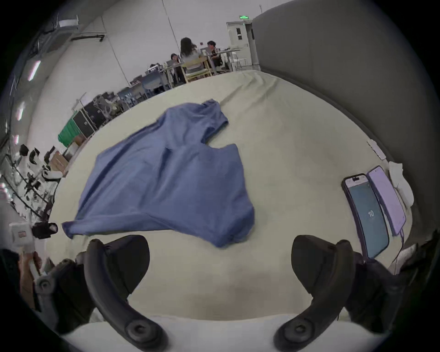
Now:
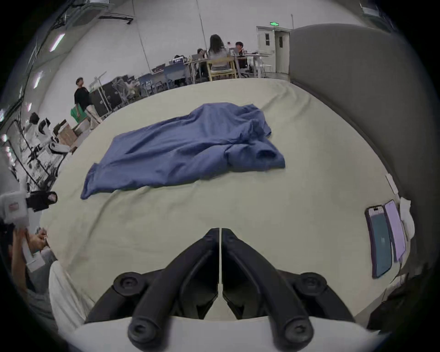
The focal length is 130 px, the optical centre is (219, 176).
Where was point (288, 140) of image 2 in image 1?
[246, 124]
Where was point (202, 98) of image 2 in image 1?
[172, 103]
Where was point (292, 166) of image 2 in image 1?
[247, 147]
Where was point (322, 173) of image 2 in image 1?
[280, 147]
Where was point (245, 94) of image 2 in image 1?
[212, 91]
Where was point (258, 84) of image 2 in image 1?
[225, 79]
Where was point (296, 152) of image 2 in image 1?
[253, 133]
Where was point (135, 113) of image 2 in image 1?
[117, 128]
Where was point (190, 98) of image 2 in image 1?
[163, 105]
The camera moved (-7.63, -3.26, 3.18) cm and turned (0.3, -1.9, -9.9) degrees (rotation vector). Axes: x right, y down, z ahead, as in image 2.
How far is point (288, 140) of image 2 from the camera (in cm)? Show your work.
Same point in image 1: (246, 124)
Lens distortion: too large to triangulate
Depth by eye ≈ 31.6 cm
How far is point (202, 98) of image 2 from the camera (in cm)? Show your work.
Same point in image 1: (172, 103)
Lens distortion: too large to triangulate
Depth by eye ≈ 62.0 cm
